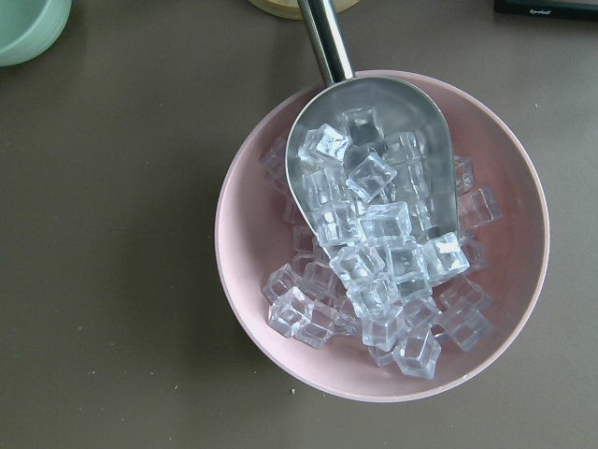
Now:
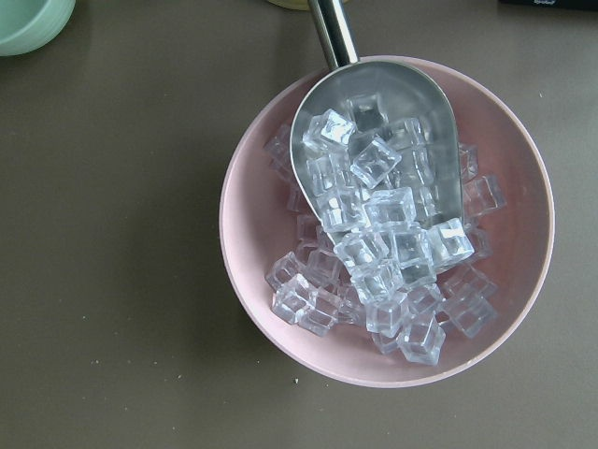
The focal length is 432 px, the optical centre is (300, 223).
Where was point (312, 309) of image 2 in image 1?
[308, 322]
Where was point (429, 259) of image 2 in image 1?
[424, 273]
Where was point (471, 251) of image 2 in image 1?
[466, 265]
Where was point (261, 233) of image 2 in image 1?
[257, 245]
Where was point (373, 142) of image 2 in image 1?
[368, 157]
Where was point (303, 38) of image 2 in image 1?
[299, 48]
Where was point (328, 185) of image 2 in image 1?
[323, 200]
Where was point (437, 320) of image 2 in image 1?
[433, 333]
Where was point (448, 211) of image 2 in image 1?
[443, 225]
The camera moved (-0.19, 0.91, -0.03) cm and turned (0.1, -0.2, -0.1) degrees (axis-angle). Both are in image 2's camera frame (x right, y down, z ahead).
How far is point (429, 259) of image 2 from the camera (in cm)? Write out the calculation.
In image 1: (424, 273)
Lens distortion: small
With the camera's turn undone = (424, 273) rotated by (-0.1, 0.2, 0.1) degrees = (426, 274)
Shift in y = 274 - 259 = 15 px
Pixels from centre = 274 - 223 = 51 px
Depth = (focal length * move down - pixels from centre * move ahead) / shift = (432 * 0.91 - 51 * (-0.03)) / 15 = (393.12 - (-1.53)) / 15 = 394.65 / 15 = 26.3 cm
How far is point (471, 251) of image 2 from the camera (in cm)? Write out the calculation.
In image 1: (466, 265)
Lens distortion: small
With the camera's turn undone = (466, 265) rotated by (-0.1, 0.2, 0.1) degrees = (468, 266)
Shift in y = 266 - 251 = 15 px
Pixels from centre = 266 - 223 = 43 px
Depth = (focal length * move down - pixels from centre * move ahead) / shift = (432 * 0.91 - 43 * (-0.03)) / 15 = (393.12 - (-1.29)) / 15 = 394.41 / 15 = 26.3 cm
